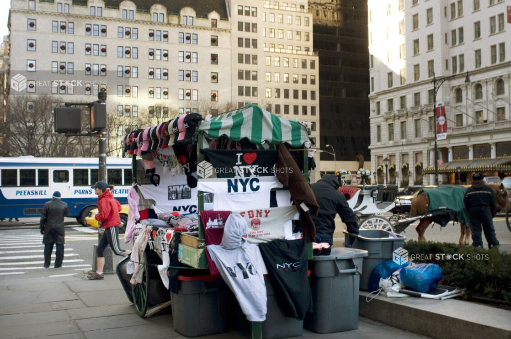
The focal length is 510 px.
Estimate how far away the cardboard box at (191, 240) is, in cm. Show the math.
Endpoints: (180, 237), (205, 245)
Physical span: about 32.1 cm
Span in pixels = sqrt((205 - 180)^2 + (245 - 237)^2) = 26 px
Distance = focal length * physical span / span in pixels = 510 * 32.1 / 26 = 629.7 cm
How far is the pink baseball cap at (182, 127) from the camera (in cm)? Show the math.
Endpoints: (182, 114), (181, 141)
Physical span: about 33.2 cm
Span in pixels = sqrt((182 - 181)^2 + (141 - 114)^2) = 27 px
Distance = focal length * physical span / span in pixels = 510 * 33.2 / 27 = 627.1 cm
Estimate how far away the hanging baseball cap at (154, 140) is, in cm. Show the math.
Endpoints: (154, 126), (154, 150)
Physical span: about 36.1 cm
Span in pixels = 150 - 126 = 24 px
Distance = focal length * physical span / span in pixels = 510 * 36.1 / 24 = 767.1 cm
